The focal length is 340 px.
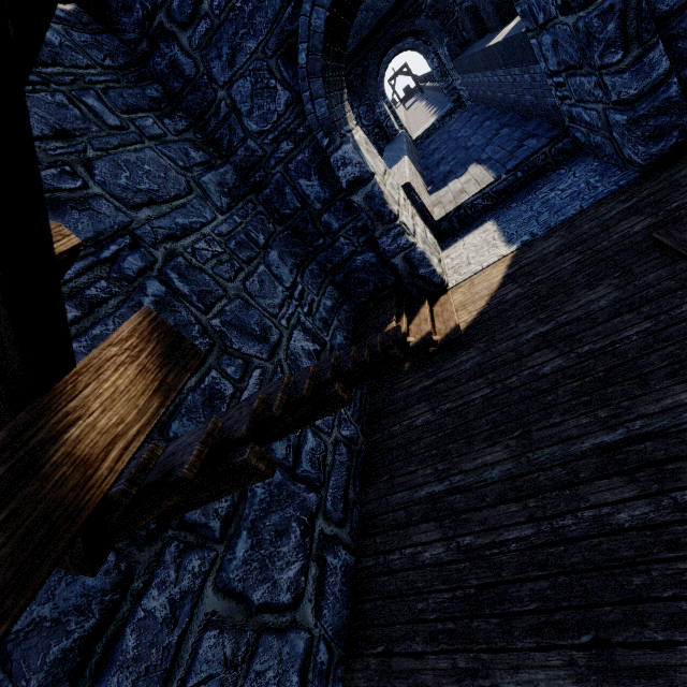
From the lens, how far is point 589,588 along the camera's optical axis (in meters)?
2.15

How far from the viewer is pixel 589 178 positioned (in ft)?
17.5

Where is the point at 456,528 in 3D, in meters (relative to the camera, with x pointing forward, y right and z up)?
(2.97, 0.98, -1.60)

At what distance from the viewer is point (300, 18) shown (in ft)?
13.3

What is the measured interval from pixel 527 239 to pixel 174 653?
613 cm

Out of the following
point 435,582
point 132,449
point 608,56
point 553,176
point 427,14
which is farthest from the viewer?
point 427,14

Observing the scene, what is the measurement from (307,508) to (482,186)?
21.9 ft

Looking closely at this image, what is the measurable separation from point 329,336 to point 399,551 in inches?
115

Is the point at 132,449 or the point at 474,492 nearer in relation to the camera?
the point at 132,449

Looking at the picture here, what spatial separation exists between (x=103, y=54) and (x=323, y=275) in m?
3.84

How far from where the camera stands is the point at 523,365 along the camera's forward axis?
146 inches

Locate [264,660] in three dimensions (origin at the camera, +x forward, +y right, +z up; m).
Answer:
(2.37, -0.54, -2.19)

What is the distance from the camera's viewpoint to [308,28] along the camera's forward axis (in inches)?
160

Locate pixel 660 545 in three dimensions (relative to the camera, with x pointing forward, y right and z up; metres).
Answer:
(2.08, 1.92, -1.22)

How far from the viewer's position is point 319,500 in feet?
11.3

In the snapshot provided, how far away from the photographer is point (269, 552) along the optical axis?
278 cm

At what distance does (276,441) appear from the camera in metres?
3.38

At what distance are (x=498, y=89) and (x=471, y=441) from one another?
9.85 meters

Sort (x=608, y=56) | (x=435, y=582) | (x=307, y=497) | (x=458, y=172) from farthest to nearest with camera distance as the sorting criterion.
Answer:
(x=458, y=172), (x=608, y=56), (x=307, y=497), (x=435, y=582)

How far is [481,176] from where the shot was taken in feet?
23.8

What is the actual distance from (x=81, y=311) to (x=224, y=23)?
4094 millimetres

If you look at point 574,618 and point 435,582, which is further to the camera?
point 435,582

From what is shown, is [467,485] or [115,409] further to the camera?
[467,485]
